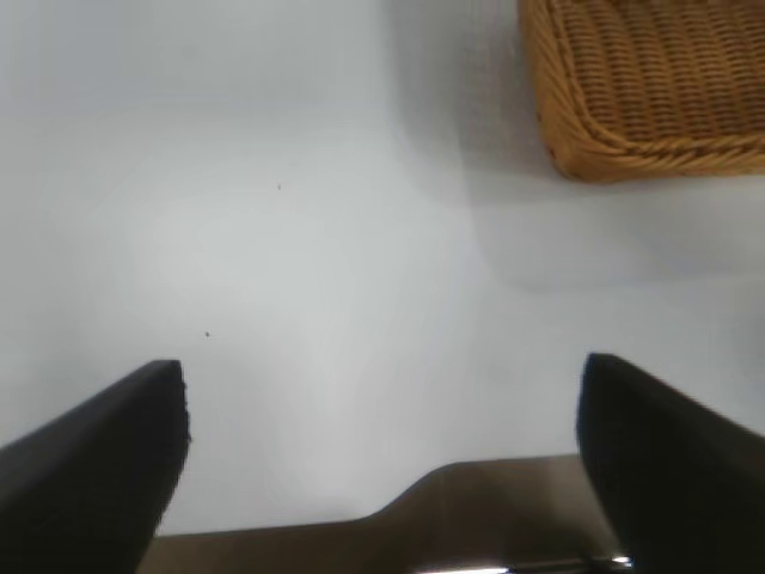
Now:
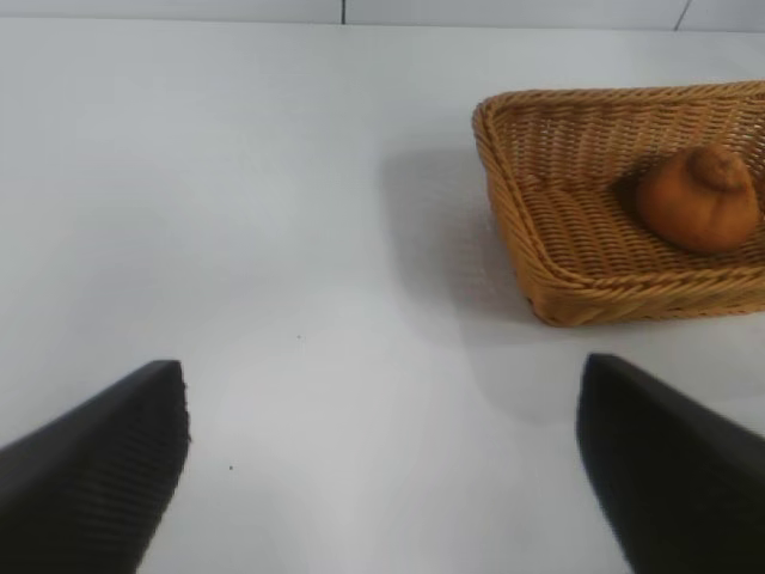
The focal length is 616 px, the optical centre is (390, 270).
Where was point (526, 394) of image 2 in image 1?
[535, 259]
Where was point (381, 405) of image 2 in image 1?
[374, 269]
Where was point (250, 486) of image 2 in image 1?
[229, 353]
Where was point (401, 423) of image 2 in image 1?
[394, 289]
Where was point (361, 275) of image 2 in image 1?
[354, 109]
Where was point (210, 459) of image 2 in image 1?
[184, 324]
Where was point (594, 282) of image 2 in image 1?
[638, 148]
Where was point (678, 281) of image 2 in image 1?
[738, 148]
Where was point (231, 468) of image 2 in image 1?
[207, 334]
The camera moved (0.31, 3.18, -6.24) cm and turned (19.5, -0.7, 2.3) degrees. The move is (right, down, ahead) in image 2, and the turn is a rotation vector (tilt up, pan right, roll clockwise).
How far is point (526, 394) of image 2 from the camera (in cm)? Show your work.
Match in image 1: (535, 259)
Lens distortion: small
With the camera's turn undone = (535, 259) rotated by (-19.5, 0.7, -2.3) degrees = (555, 470)
Shift in y = 470 - 394 = 76 px
Pixels from centre = 470 - 270 = 200 px
Depth = (focal length * move down - pixels from centre * move ahead) / shift = (616 * 3.18 - 200 * (-6.24)) / 76 = (1958.88 - (-1248)) / 76 = 3206.88 / 76 = 42.2 cm
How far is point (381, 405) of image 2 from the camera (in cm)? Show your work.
Match in image 1: (374, 269)
Lens distortion: small
With the camera's turn undone = (374, 269) rotated by (-19.5, 0.7, -2.3) degrees = (385, 487)
Shift in y = 487 - 405 = 82 px
Pixels from centre = 487 - 270 = 217 px
Depth = (focal length * move down - pixels from centre * move ahead) / shift = (616 * 3.18 - 217 * (-6.24)) / 82 = (1958.88 - (-1354.08)) / 82 = 3312.96 / 82 = 40.4 cm
